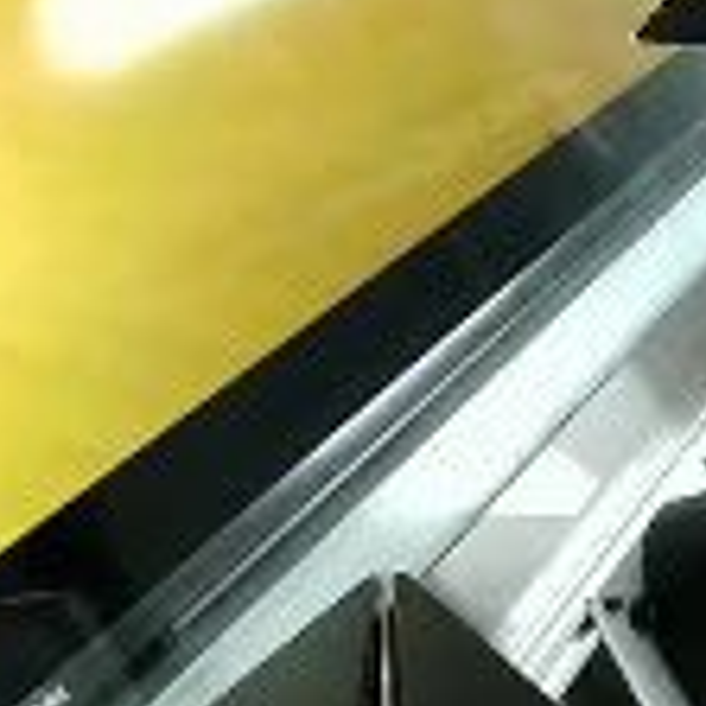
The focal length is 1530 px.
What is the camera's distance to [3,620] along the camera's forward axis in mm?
500

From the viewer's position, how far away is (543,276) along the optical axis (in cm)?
76.7

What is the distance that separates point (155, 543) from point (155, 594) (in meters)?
0.02

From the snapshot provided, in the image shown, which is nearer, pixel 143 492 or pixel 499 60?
pixel 143 492

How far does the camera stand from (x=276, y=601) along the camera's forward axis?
55.2 cm

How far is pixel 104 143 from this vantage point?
0.59 meters

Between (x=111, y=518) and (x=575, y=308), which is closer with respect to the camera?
(x=111, y=518)

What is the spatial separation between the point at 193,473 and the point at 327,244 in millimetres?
140

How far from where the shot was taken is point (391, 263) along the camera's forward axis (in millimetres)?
693

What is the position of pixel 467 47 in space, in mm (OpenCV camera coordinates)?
(59, -156, 787)

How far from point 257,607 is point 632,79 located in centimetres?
47.7

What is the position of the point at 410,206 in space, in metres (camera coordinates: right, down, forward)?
(0.027, -0.068, 0.715)

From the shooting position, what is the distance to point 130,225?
1.939 ft

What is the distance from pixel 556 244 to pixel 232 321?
0.767 feet

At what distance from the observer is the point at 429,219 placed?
723 millimetres

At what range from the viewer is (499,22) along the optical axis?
32.01 inches

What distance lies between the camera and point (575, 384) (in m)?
0.73

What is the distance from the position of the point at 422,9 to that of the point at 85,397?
0.31 meters

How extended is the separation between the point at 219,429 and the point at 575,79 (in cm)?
36.4

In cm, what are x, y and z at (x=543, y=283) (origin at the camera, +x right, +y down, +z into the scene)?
(9.5, -3.5, 76.5)
